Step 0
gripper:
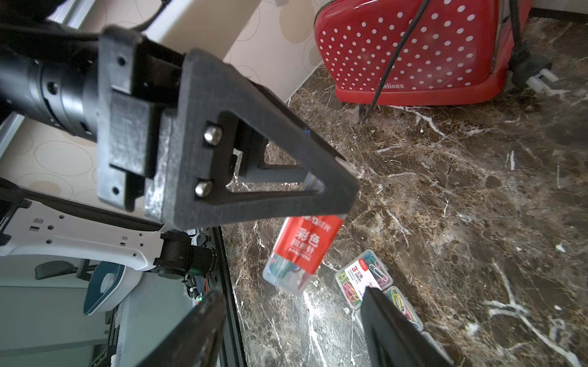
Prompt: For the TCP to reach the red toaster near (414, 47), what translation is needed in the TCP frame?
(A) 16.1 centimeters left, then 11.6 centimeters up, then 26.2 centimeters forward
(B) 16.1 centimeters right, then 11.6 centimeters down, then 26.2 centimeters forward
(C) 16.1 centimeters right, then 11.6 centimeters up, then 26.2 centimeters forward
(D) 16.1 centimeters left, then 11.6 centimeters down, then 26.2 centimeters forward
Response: C

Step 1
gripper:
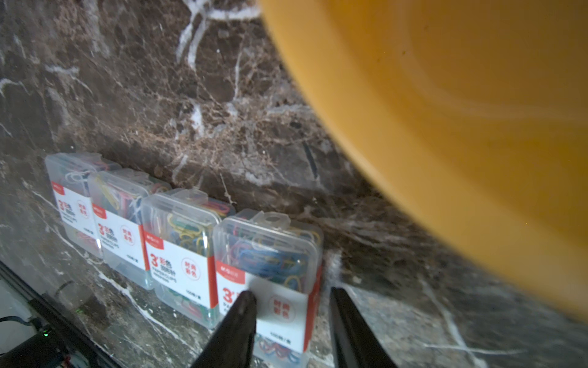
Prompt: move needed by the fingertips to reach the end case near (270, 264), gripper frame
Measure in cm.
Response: 1.1 centimeters left, then 1.7 centimeters up, then 0.4 centimeters forward

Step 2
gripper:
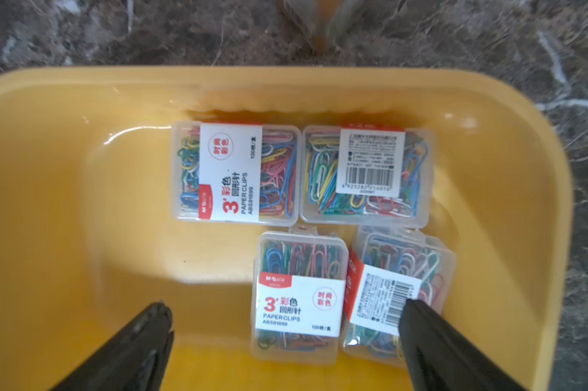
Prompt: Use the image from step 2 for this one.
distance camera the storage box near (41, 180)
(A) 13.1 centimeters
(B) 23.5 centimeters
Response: A

